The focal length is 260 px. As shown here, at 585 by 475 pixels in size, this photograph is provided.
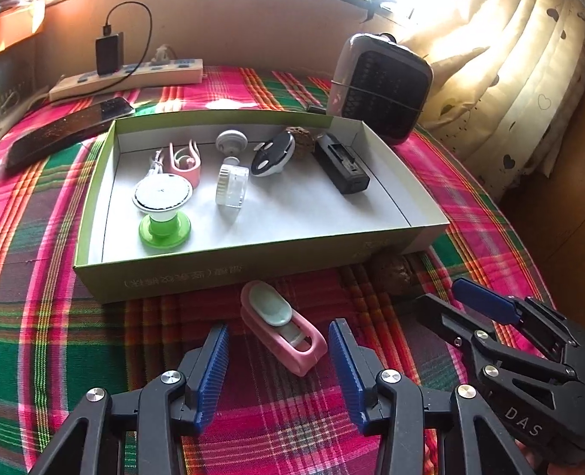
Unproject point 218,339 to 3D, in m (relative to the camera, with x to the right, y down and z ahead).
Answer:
(-0.030, 0.041, 0.099)

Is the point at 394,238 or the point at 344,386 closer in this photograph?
the point at 344,386

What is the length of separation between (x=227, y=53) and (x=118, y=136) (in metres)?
0.38

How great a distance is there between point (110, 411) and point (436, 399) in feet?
0.34

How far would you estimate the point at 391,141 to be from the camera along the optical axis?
12.19 inches

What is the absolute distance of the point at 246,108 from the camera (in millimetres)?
295

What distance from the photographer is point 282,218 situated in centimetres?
18.3

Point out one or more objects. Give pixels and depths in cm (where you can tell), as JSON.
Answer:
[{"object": "black-and-white whale", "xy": [272, 155], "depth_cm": 19.1}, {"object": "pale green insert", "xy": [270, 305], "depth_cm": 11.7}, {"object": "power strip", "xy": [131, 82], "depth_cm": 28.4}, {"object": "black phone", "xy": [65, 132]}, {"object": "shallow green box", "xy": [261, 262], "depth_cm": 12.9}, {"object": "black block", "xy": [341, 164], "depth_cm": 21.6}]

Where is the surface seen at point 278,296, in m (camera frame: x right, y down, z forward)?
(-0.007, 0.027, 0.120)

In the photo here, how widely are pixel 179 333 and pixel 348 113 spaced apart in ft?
0.93

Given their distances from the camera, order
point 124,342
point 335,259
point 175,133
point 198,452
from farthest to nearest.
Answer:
point 175,133 > point 335,259 > point 124,342 > point 198,452

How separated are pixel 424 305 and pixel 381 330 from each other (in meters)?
0.03

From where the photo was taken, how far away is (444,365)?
14.1 cm

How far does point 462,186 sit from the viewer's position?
0.33m

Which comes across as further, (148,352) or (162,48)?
(162,48)

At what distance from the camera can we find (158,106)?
25.5 centimetres

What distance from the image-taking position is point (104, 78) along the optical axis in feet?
0.86

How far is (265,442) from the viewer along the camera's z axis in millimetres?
94
